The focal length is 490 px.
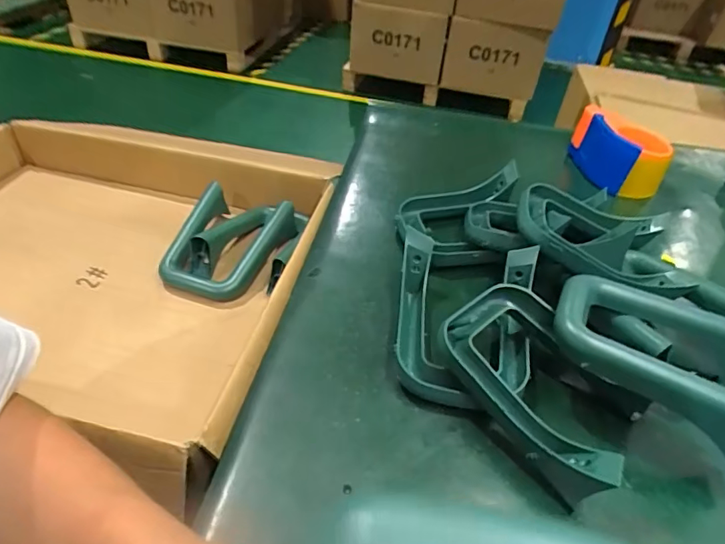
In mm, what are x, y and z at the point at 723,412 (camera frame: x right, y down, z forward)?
(243, 94, 321)

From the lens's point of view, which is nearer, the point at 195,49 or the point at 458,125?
the point at 458,125

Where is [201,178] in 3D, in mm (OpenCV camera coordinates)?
(-222, -130, 681)

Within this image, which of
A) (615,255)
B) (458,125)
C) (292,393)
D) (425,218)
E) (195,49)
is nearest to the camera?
(292,393)

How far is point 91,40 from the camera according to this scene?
241.5 cm

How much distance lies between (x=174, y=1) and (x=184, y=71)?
0.34m

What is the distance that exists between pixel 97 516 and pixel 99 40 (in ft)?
8.80

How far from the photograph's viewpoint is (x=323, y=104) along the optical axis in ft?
7.99

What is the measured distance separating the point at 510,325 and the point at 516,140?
0.40m

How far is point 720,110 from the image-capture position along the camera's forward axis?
3.451ft

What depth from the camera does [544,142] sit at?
0.77m

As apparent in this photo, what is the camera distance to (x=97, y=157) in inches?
27.58

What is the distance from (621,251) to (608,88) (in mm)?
784

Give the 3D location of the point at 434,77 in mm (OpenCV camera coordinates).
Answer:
(412, -1105, 2757)

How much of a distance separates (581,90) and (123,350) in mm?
1034

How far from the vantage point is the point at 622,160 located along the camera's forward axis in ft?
2.08

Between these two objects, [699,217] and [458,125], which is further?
[458,125]

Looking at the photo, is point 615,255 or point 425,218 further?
point 425,218

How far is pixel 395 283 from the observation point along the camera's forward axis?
0.50 meters

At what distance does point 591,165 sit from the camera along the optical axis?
67.0 cm

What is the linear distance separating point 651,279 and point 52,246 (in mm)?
675

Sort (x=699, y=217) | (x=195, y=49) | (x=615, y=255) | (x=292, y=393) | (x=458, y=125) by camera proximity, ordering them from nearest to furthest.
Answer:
(x=292, y=393) → (x=615, y=255) → (x=699, y=217) → (x=458, y=125) → (x=195, y=49)

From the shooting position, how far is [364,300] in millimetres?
487
